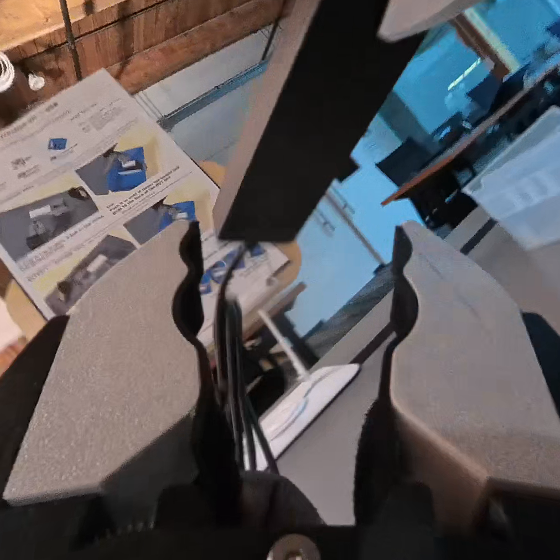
Which one is more distant from the lens: the spot at [200, 473] or the spot at [8, 248]?
spot at [8, 248]
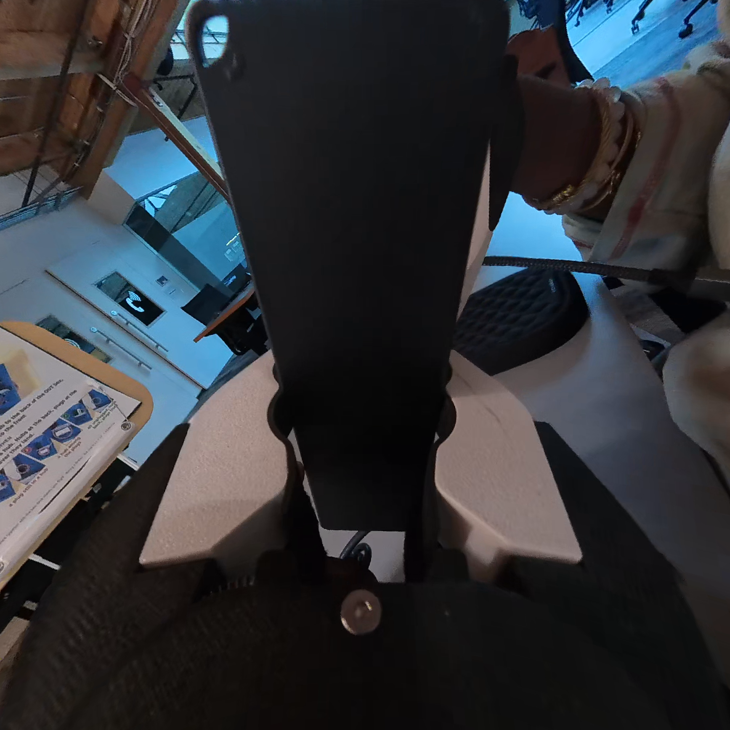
Which one is more distant from the lens: the spot at [558, 157] or the spot at [70, 126]?
spot at [70, 126]
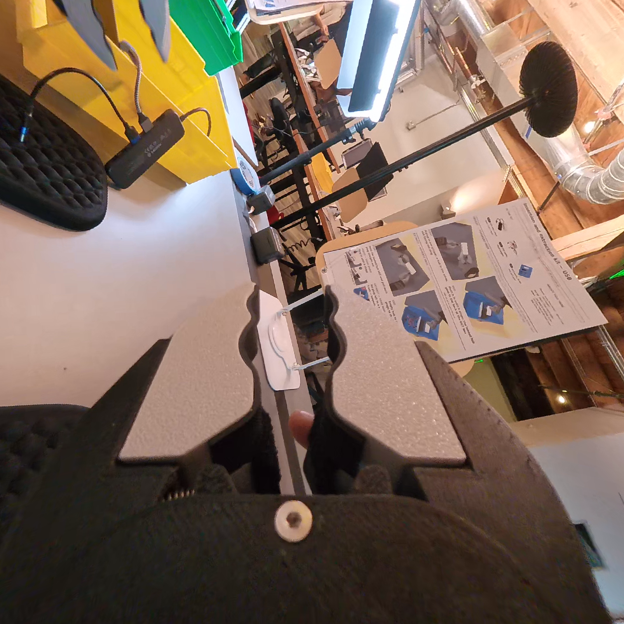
Which one is more distant from the lens: the spot at [425, 23] or the spot at [600, 62]?
spot at [425, 23]
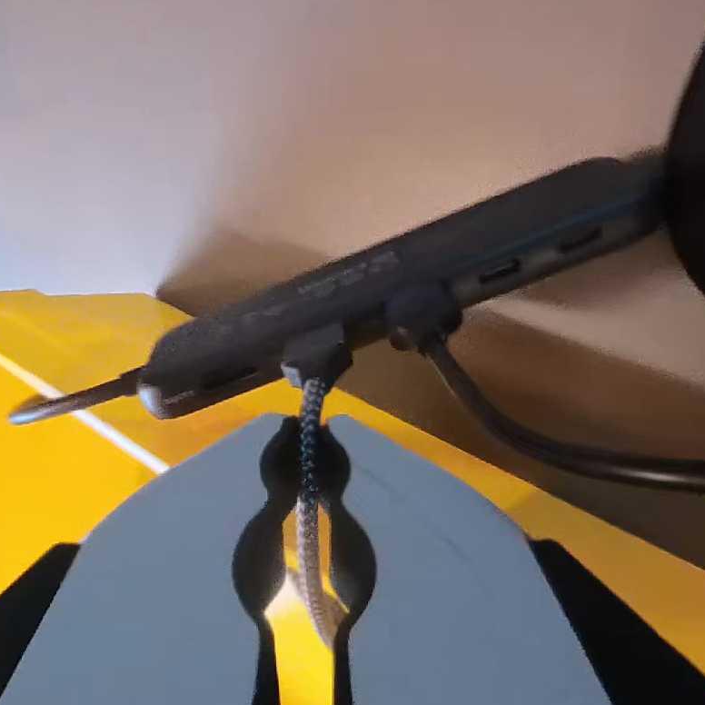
Which one is more distant from the lens: the spot at [660, 178] or the spot at [1, 351]?
spot at [1, 351]
